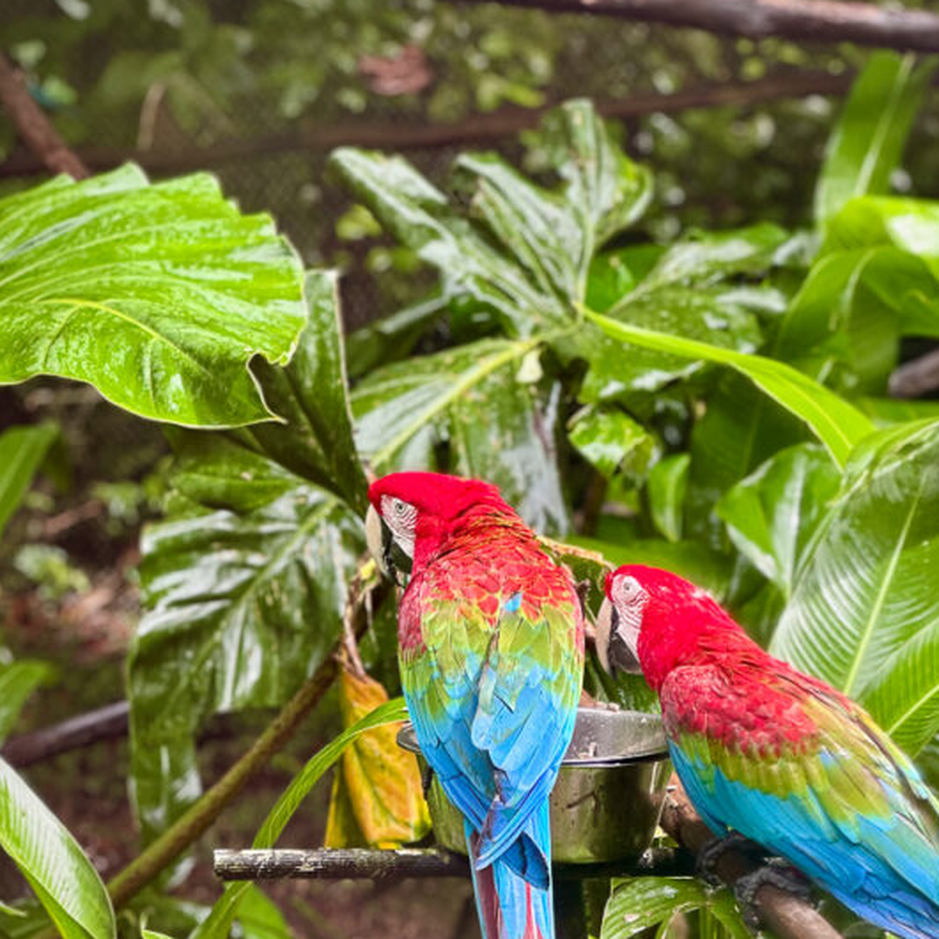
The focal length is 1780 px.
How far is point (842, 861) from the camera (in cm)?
159.1
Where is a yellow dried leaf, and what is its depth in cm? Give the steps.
Pixel: (372, 778)
Edges: (360, 672), (383, 847)
Apparent size = sqrt((383 - 360)^2 + (847 - 672)^2) = 177 px
Actual size ≈ 19.6 cm
Distance from the camera = focal length * actual size / apparent size = 1780 * 19.6 / 177 = 197.1 cm
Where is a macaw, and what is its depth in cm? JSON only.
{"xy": [498, 762], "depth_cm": 155.2}
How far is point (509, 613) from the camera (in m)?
1.64
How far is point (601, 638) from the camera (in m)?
1.79
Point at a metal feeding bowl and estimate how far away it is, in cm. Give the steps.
Pixel: (589, 787)
Edges: (433, 824), (668, 769)
Apparent size = sqrt((668 - 433)^2 + (824 - 769)^2) = 241 px
Actual size ≈ 22.1 cm
Distance from the camera = focal length * actual size / apparent size = 1780 * 22.1 / 241 = 163.2 cm
